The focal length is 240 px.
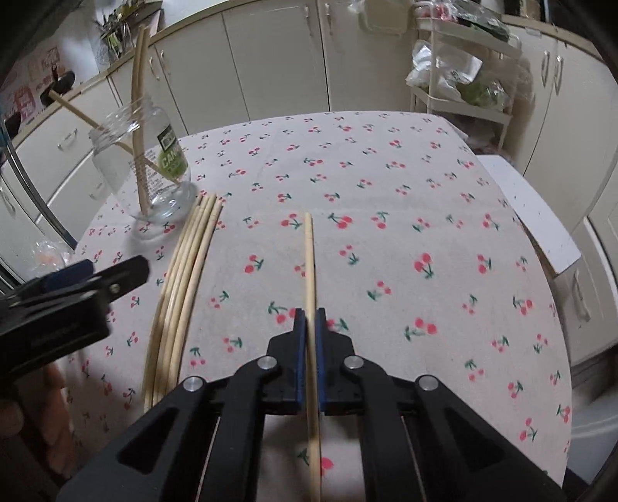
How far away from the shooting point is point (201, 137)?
303 mm

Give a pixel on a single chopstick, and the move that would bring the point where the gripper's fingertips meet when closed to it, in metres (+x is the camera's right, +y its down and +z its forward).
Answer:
(309, 251), offset (-0.002, -0.042, 0.028)

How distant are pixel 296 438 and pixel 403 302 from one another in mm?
94

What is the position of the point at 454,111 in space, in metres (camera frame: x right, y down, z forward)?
(0.466, -0.480, 0.554)

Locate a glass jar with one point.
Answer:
(143, 169)

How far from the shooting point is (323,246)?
0.159 meters

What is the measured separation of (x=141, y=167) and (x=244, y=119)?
100.7cm

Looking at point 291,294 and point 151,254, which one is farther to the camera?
point 151,254

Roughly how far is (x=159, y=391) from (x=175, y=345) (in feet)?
0.111

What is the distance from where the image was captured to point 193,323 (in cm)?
13.7

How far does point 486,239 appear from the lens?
0.141 m

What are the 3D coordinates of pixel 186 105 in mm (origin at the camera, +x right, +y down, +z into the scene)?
(-610, -755, 867)

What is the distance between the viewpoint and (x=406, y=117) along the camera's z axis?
25.5 cm

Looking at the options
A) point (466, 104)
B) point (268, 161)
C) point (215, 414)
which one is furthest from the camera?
point (466, 104)

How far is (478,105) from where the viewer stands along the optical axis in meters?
0.510

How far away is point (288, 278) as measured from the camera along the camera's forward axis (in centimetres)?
14.8

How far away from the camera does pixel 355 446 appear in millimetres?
86

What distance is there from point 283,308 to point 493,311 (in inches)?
5.12

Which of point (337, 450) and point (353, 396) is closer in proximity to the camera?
point (353, 396)

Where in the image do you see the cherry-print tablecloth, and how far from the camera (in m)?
(386, 185), 0.186 m
